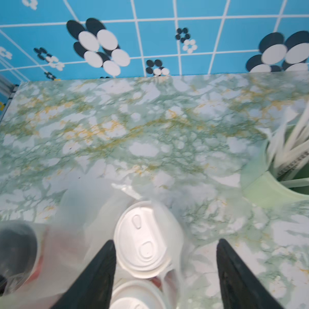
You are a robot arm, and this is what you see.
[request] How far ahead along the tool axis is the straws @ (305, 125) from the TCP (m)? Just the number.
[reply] 0.184
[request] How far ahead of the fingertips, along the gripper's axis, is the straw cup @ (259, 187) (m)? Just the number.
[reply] 0.183
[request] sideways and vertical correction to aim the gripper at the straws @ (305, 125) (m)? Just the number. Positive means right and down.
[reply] (0.212, -0.005)
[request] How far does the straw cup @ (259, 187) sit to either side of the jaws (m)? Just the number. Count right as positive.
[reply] 0.171
